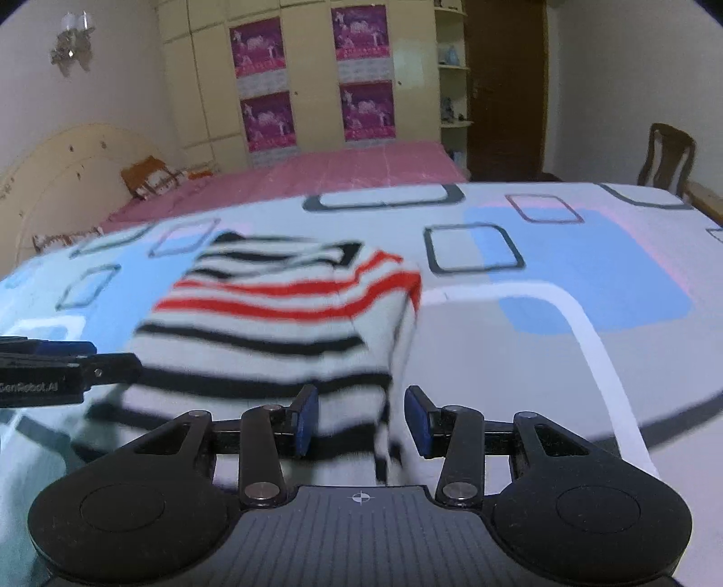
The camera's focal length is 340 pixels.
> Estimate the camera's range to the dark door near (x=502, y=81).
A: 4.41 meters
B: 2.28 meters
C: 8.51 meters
B
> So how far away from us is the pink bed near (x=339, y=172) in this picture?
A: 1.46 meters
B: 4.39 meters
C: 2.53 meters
A
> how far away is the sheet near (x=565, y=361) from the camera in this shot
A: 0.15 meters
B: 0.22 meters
B
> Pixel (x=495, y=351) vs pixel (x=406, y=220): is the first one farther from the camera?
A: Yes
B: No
B
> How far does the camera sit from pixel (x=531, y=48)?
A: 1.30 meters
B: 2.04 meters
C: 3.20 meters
B
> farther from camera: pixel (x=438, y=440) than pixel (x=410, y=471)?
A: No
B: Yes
A
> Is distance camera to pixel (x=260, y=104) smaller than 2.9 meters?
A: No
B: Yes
B
